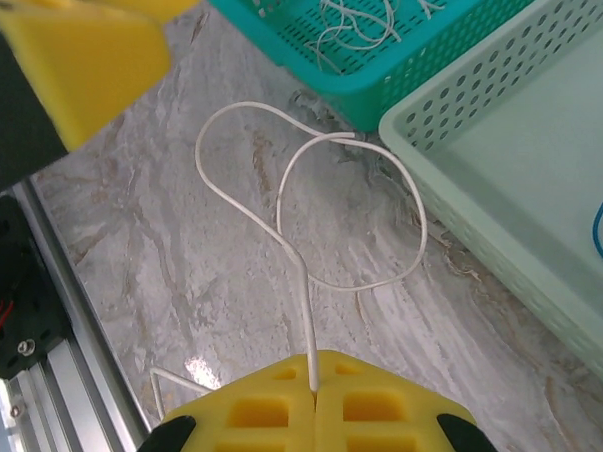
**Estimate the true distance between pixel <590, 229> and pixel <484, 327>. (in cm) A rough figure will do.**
10 centimetres

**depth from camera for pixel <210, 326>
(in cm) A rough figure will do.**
32 centimetres

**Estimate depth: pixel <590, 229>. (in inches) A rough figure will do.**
10 inches

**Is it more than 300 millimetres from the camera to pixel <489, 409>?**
no

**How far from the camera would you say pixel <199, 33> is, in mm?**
471 millimetres

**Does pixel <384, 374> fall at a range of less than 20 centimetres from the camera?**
yes

